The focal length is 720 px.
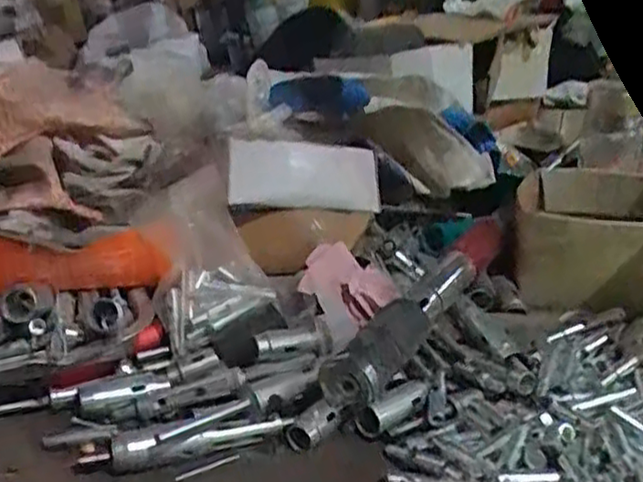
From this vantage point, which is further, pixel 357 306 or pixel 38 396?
pixel 357 306

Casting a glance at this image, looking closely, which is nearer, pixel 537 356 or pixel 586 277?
pixel 537 356

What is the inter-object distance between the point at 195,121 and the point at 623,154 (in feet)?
1.539

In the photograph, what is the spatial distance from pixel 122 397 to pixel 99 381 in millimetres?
29

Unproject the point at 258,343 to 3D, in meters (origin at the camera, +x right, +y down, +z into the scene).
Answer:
(-0.050, 0.080, 0.560)

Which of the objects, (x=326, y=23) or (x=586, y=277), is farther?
(x=326, y=23)

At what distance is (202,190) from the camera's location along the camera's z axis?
0.598 metres

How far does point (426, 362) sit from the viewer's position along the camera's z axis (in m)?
0.580

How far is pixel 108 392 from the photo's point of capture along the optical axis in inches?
21.10

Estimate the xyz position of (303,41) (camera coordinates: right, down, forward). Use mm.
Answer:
(-23, -257, 926)

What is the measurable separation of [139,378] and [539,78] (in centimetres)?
84.0

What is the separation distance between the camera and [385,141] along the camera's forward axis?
758 mm

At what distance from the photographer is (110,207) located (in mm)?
611

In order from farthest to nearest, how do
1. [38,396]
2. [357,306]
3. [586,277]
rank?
[586,277] > [357,306] > [38,396]

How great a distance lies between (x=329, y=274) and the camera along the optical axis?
0.626 metres

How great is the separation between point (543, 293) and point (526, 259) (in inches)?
1.46

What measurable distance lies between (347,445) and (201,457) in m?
0.103

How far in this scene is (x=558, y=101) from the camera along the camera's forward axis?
1.224m

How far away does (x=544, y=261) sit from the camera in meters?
0.693

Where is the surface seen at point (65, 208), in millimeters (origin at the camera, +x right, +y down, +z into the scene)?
(-207, -26, 569)

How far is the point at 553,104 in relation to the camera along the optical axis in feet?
4.011

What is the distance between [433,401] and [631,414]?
133mm

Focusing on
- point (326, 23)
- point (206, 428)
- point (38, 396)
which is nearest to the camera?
point (206, 428)
